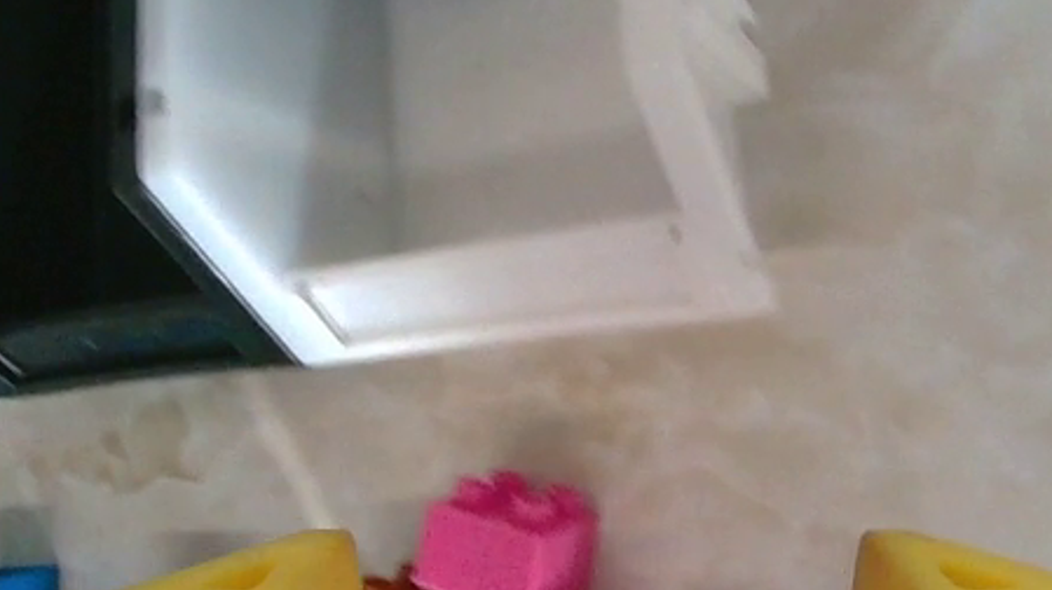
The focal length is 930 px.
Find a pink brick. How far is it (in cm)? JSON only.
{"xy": [504, 546], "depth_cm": 20.3}
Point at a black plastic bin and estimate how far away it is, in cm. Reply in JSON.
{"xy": [10, 237], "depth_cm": 28.0}
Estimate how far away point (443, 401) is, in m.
0.251
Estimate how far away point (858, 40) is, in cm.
21.6
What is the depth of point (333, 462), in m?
0.263
